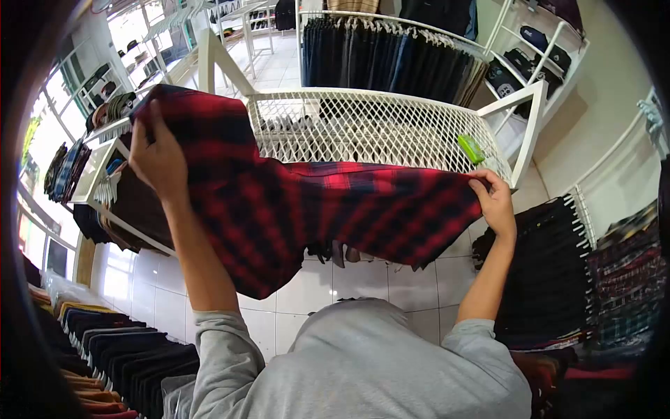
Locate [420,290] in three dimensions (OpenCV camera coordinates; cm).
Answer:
(55.2, 62.1, 148.2)

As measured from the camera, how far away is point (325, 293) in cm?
144.1

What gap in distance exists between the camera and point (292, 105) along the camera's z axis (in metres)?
0.649

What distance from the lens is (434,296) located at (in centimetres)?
145.7

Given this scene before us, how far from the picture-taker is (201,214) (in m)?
0.313

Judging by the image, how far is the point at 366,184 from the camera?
33.2 cm

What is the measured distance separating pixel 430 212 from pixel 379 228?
0.636 ft

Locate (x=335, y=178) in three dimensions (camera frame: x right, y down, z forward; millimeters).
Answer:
(-17, -43, 318)

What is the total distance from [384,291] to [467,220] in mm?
1148

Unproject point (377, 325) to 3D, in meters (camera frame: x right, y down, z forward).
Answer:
(0.052, 0.200, 0.325)

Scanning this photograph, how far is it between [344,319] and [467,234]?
167.4 cm

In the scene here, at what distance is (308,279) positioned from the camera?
56.22 inches

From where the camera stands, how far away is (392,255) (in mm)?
689

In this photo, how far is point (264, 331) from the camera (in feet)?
4.040

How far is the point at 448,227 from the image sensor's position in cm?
48.6

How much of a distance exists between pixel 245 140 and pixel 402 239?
1.610 ft

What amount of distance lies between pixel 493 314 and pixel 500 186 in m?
0.248
